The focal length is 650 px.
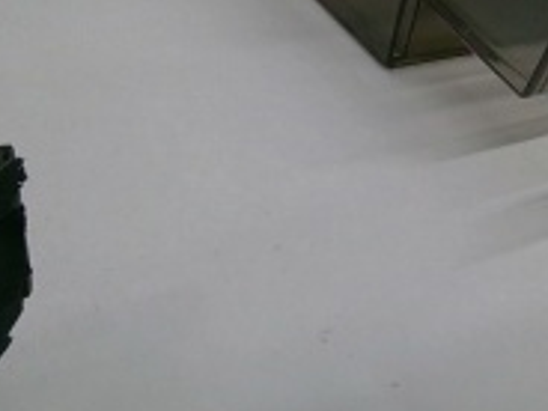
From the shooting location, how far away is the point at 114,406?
14.6cm

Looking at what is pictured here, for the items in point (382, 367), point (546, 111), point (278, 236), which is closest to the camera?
point (382, 367)

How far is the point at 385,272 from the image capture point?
0.601 ft

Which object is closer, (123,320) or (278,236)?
(123,320)

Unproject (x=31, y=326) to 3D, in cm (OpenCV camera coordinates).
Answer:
(-5.8, 2.8, 15.7)

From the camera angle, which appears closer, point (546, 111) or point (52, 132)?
point (52, 132)

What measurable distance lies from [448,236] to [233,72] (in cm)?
10.4

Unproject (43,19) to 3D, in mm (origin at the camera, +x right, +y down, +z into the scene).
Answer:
(-92, -75, 256)

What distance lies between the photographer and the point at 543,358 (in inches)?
6.65

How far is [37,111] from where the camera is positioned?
0.704 ft

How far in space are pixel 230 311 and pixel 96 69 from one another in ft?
0.379

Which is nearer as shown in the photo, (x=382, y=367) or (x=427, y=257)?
(x=382, y=367)

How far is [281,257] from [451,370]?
0.054 m

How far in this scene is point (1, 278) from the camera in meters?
0.081

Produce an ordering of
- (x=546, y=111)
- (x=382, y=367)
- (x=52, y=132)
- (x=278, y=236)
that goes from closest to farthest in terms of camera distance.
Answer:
(x=382, y=367), (x=278, y=236), (x=52, y=132), (x=546, y=111)

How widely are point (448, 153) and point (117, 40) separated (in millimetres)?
134

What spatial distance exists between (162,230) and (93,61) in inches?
3.51

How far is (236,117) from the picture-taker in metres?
0.226

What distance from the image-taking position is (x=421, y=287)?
18.1cm

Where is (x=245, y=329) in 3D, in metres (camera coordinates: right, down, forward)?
(-0.007, 0.031, 0.164)

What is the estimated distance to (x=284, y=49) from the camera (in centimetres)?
26.2

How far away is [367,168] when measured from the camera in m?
0.215

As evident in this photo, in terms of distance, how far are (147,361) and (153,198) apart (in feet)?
0.180
